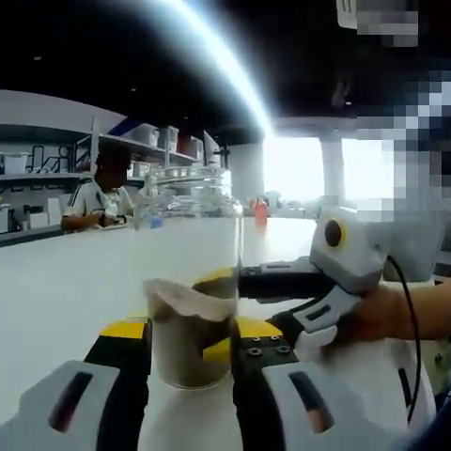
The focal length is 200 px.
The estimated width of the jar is 2.0 inches.
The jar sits 3.8 inches from the camera.
